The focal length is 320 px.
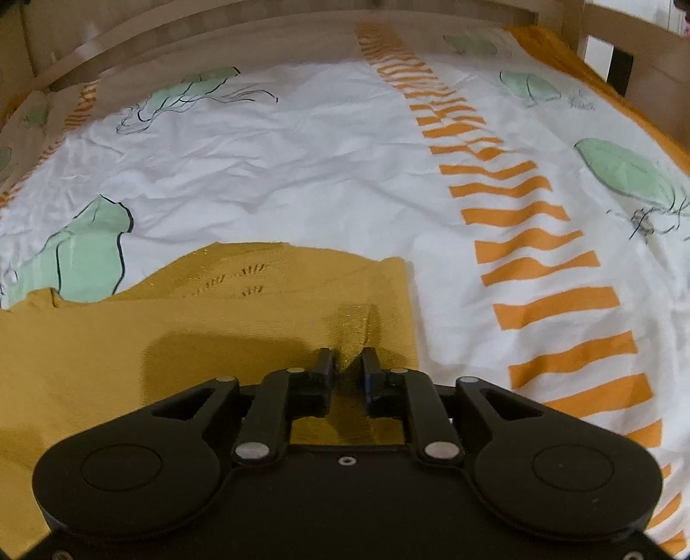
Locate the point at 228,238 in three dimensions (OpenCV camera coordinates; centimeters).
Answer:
(-8.1, -2.9, 20.6)

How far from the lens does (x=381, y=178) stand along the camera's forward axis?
0.789 feet

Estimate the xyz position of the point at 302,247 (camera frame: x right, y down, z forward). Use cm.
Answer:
(-2.9, -2.1, 19.8)

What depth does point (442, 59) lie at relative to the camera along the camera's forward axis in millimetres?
476

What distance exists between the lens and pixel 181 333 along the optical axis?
16.0 centimetres

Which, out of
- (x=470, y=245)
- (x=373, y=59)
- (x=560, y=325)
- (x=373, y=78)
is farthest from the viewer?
(x=373, y=59)

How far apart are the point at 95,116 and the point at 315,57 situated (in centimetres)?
58.4

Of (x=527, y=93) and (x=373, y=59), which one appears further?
(x=373, y=59)

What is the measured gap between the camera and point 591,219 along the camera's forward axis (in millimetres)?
198

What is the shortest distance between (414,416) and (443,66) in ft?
1.88

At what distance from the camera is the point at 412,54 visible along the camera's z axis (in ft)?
1.63

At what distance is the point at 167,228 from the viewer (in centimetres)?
21.8

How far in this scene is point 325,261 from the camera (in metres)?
0.19

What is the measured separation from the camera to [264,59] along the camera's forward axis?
1.860 feet

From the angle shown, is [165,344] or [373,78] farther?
[373,78]

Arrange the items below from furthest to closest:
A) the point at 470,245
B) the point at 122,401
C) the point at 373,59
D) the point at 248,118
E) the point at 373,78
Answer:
1. the point at 373,59
2. the point at 373,78
3. the point at 248,118
4. the point at 470,245
5. the point at 122,401

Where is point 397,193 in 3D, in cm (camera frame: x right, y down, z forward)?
(3.5, -6.4, 22.8)

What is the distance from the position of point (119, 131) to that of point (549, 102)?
2.429 ft

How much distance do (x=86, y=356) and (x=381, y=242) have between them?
0.21 m

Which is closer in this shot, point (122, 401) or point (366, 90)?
point (122, 401)

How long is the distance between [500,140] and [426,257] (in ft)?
0.65

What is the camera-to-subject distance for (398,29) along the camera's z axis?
0.60 m

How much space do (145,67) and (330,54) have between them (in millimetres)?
541
